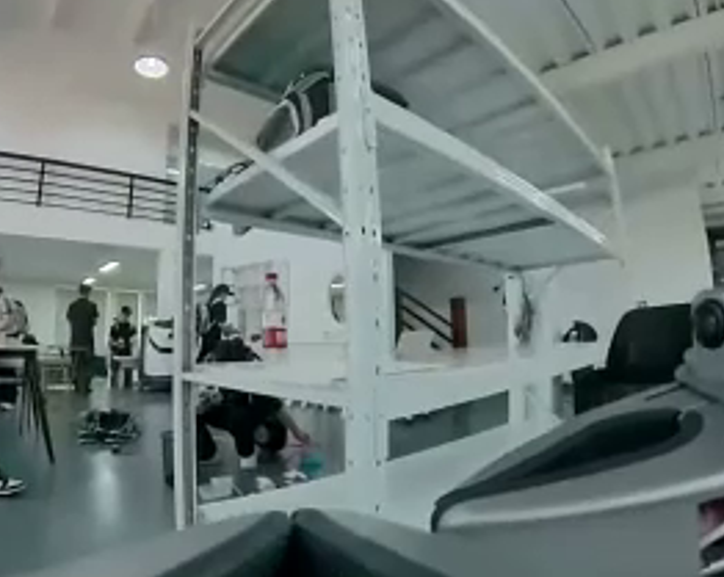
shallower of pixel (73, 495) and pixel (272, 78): pixel (272, 78)
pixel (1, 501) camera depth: 133.6 cm
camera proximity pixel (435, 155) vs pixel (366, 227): pixel (366, 227)
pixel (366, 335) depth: 52.2 cm
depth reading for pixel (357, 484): 49.5 cm
